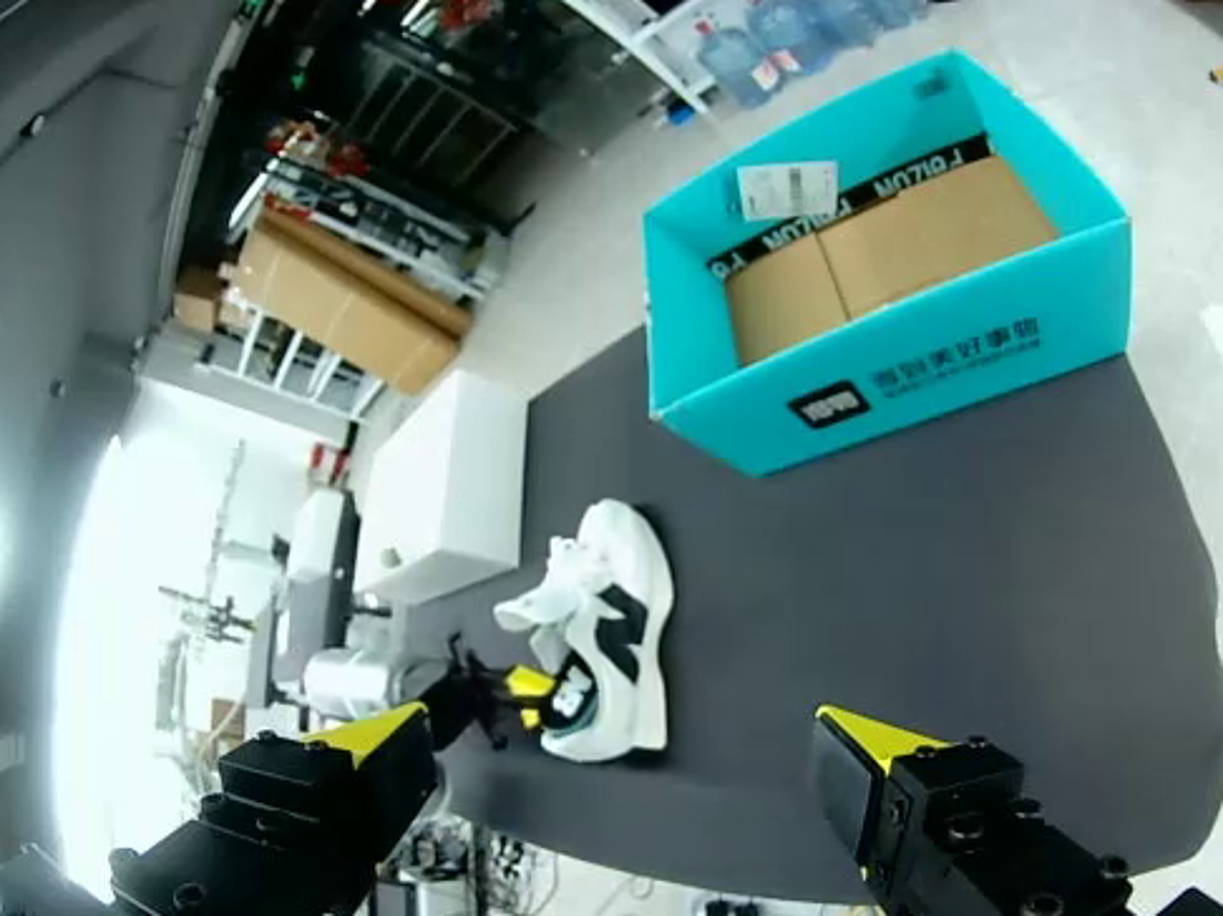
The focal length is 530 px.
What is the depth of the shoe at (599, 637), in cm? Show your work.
Real size ≈ 23.5 cm
Edges: (563, 539), (639, 747)
Size in pixels = √((639 - 563)² + (747 - 539)²) = 221 px
Distance = focal length × real size / size in pixels = 530 × 23.5 / 221 = 56.4 cm
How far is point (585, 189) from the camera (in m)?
2.785
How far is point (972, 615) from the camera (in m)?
0.344
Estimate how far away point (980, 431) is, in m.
0.370
